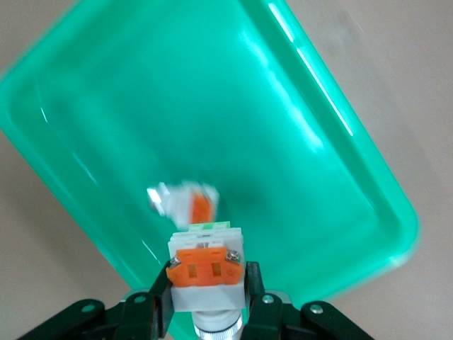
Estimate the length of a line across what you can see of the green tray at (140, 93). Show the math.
Physical span ≈ 27.0 cm
Edges: (84, 230), (330, 76)
Span in the image = √((330 − 84)² + (230 − 76)²) = 290 px
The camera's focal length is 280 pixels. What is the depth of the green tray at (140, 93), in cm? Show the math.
Depth = focal length × physical span / span in the image = 280 × 27.0 / 290 = 26.1 cm
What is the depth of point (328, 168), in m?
0.254
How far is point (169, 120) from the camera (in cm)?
26.1
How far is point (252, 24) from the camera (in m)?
0.229
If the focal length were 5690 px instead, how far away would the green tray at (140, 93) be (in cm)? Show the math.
Depth = focal length × physical span / span in the image = 5690 × 27.0 / 290 = 529.8 cm
